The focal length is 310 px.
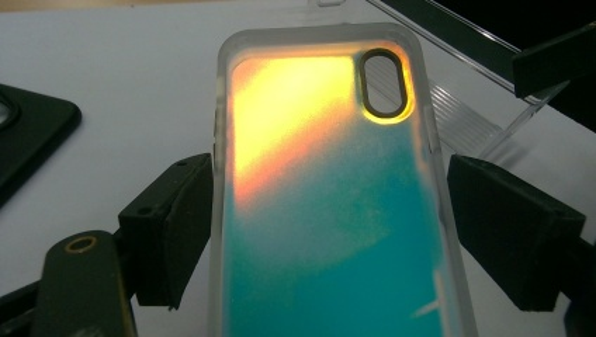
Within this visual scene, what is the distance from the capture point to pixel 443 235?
0.08m

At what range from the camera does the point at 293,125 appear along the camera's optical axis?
0.10m

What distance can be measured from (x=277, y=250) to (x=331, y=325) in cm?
2.3

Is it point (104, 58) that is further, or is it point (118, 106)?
point (104, 58)

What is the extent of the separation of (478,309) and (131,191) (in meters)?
0.22

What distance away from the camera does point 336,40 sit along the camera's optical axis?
101 millimetres

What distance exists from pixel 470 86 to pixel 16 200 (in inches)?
17.59

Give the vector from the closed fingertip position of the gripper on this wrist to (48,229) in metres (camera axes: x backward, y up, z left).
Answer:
(-0.044, -0.029, 0.138)

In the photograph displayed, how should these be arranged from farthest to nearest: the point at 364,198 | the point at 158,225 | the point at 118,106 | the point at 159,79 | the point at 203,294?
the point at 159,79
the point at 118,106
the point at 203,294
the point at 364,198
the point at 158,225

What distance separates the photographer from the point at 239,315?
77 millimetres

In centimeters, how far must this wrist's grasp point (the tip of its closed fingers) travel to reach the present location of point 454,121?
26.3

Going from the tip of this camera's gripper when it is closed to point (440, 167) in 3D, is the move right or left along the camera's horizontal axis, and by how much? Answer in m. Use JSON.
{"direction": "right", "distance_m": 0.031}

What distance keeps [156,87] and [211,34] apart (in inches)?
4.32

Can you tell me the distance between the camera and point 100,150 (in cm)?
19.4

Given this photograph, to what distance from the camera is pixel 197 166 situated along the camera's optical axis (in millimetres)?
85

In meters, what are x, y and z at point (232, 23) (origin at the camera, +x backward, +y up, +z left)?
(-0.348, 0.167, 0.075)

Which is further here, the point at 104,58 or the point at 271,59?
the point at 104,58

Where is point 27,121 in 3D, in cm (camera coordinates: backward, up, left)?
(-18.4, 2.9, 16.4)

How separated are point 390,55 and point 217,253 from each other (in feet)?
0.27

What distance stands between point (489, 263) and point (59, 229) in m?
0.19

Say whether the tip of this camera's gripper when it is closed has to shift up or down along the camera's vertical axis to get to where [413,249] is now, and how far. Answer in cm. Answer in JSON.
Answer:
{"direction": "down", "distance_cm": 2.0}

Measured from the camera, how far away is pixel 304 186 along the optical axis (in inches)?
3.45

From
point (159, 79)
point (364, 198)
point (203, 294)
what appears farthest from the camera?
point (159, 79)

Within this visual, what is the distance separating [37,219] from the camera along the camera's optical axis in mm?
157

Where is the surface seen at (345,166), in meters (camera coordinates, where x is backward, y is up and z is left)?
(-0.089, 0.001, -0.014)

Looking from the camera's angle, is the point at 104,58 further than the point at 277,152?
Yes

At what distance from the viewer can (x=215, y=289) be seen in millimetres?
80
